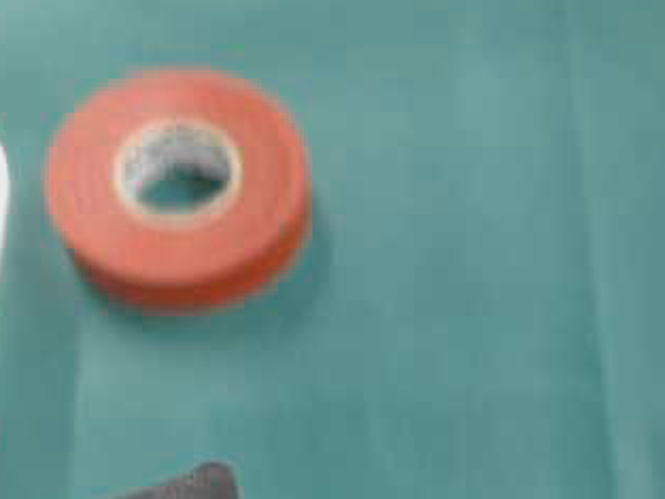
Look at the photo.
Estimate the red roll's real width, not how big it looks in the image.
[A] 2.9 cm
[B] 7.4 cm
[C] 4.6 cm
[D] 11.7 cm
B
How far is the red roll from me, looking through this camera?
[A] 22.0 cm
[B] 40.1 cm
B
